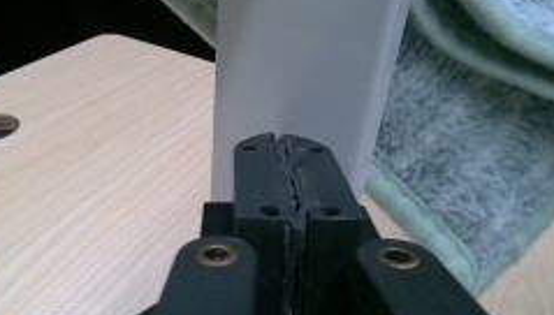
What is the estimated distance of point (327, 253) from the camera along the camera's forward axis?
79mm

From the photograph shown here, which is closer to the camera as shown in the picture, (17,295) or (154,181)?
(17,295)

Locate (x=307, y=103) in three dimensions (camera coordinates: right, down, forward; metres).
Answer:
(0.006, -0.011, 0.106)

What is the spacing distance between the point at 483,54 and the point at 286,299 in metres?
0.072

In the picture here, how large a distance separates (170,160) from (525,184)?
13.16 inches

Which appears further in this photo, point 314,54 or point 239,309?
point 314,54

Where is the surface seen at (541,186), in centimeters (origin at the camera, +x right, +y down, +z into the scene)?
(7.1, 0.8, 14.1)

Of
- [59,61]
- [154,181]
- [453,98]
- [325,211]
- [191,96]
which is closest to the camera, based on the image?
[325,211]

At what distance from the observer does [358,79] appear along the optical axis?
0.097 meters

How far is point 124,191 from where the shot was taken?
0.395 m

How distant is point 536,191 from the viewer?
0.465 ft

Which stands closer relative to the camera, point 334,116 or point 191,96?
point 334,116

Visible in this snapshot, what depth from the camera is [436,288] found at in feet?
0.218

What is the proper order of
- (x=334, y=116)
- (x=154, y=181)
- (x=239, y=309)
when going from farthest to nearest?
(x=154, y=181) → (x=334, y=116) → (x=239, y=309)

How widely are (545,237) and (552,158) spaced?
29.8 centimetres

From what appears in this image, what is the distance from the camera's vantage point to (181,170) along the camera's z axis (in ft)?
1.396

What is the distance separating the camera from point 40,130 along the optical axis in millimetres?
454

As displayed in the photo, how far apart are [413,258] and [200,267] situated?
0.100ft

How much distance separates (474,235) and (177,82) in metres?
0.462

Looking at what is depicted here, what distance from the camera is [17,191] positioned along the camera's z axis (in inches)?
15.04

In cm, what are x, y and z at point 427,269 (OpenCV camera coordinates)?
(2.0, 1.5, 7.0)

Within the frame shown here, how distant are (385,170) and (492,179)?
0.029m

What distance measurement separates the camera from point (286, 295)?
83 millimetres
